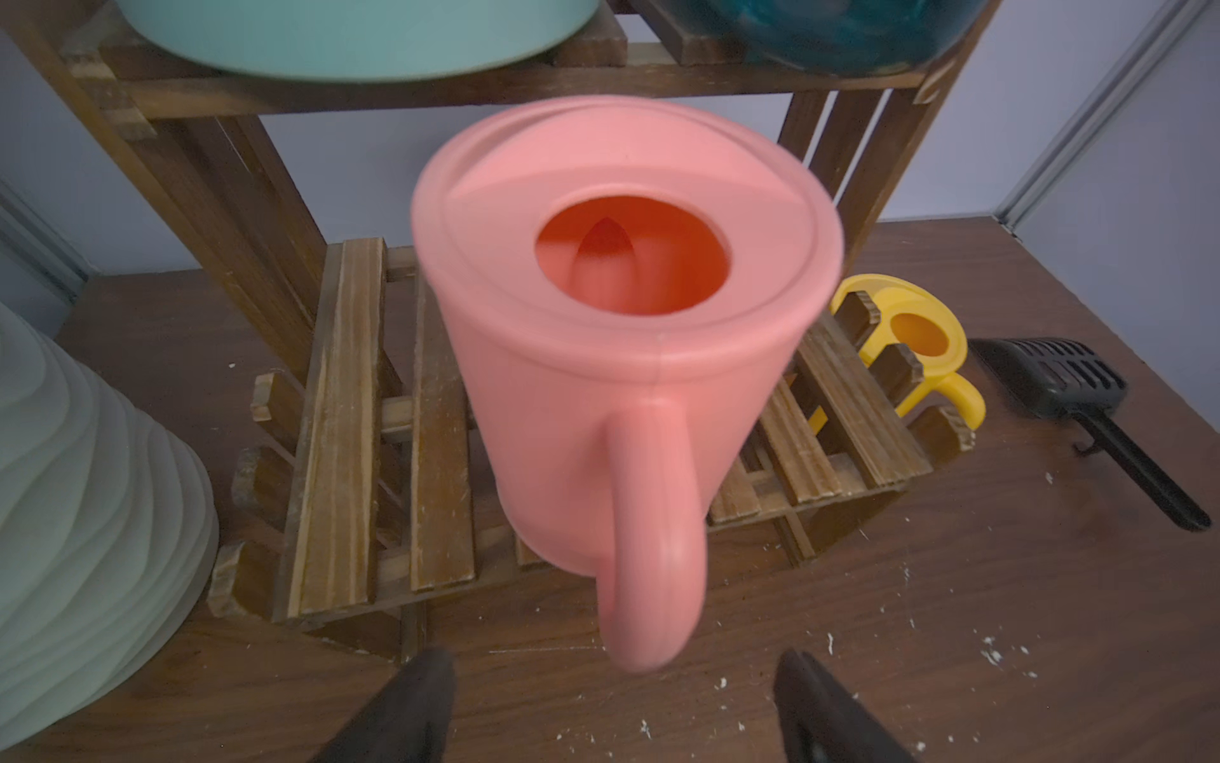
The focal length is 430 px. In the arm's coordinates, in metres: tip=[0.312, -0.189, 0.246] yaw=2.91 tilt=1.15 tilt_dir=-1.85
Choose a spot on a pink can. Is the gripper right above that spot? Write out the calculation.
Pink can: at (595, 397)
Going straight down, the gripper lands at: (610, 657)
Offset right in the image ≈ -0.008 m
Offset up in the image ≈ 0.030 m
Image right, in the arm's axes = (cos(yaw), sin(yaw)) = (cos(2.91), sin(2.91)) = (-0.973, 0.230)
Image up, in the arm's axes = (-sin(yaw), cos(yaw)) = (-0.230, -0.973)
Move = offset right * image right + offset up * image up = -0.008 * (-0.973, 0.230) + 0.030 * (-0.230, -0.973) = (0.001, -0.031) m
New position = tip + move = (0.312, -0.189) + (0.001, -0.031) = (0.313, -0.220) m
Length of the move = sqrt(0.001^2 + (-0.031)^2) = 0.031 m
Lined up (within 0.02 m)? 0.031 >= 0.02, so no
